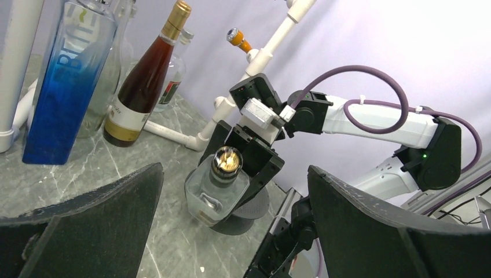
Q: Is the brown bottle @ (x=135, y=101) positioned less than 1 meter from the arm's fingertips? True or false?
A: True.
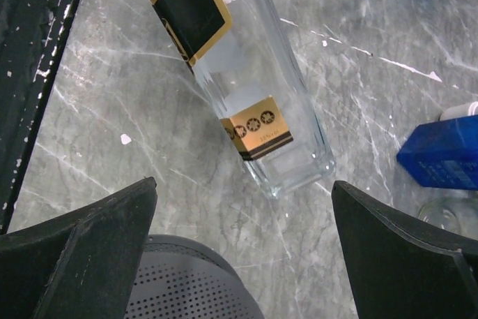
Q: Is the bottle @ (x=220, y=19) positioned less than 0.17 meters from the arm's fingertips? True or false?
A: True.
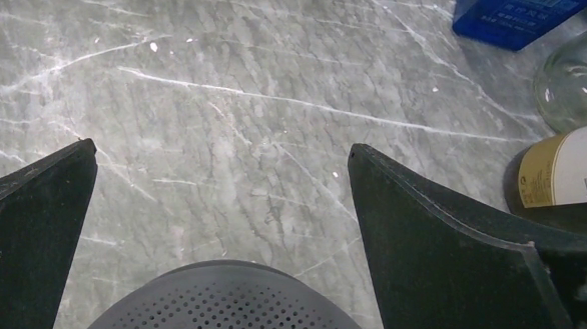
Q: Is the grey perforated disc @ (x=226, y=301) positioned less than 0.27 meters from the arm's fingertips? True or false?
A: True.
